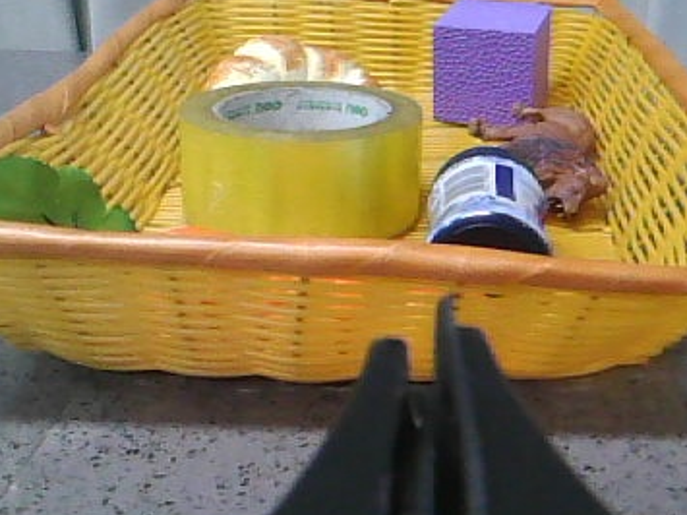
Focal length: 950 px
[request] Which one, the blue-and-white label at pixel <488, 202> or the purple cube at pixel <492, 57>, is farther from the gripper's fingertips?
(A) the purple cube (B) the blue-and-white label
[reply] A
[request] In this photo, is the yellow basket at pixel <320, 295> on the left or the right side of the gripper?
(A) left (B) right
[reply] A
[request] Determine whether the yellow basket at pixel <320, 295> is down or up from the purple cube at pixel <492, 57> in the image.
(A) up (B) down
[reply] B
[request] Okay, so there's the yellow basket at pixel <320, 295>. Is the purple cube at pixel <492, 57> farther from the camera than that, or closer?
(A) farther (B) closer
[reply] A
